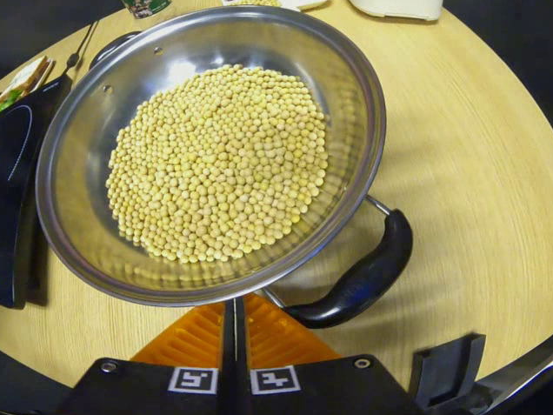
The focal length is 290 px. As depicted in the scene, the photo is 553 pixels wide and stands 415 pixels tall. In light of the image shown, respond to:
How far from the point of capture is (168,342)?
9.3 cm

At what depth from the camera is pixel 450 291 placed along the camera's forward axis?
0.532 ft

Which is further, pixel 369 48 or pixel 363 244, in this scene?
pixel 369 48

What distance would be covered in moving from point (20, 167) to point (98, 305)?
189 mm

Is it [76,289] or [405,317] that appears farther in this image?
[76,289]

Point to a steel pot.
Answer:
(91, 184)

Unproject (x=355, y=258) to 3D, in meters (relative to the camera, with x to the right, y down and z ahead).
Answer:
(0.054, 0.040, 0.182)

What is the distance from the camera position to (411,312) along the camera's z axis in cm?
16.3

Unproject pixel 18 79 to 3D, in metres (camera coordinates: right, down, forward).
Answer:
(-0.476, -0.258, 0.296)

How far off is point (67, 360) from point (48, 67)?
57.0 cm

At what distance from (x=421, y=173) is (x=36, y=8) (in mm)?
845

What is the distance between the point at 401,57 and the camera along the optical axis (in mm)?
235

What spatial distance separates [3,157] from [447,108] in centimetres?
49.4

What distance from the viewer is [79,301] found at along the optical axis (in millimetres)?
195

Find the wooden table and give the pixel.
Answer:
(472, 139)

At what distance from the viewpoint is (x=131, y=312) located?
18.9 cm

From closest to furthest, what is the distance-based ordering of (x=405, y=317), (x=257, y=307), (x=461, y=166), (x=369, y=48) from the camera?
(x=257, y=307), (x=405, y=317), (x=461, y=166), (x=369, y=48)

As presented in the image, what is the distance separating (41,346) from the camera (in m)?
0.177

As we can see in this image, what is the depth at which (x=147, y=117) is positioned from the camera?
211mm
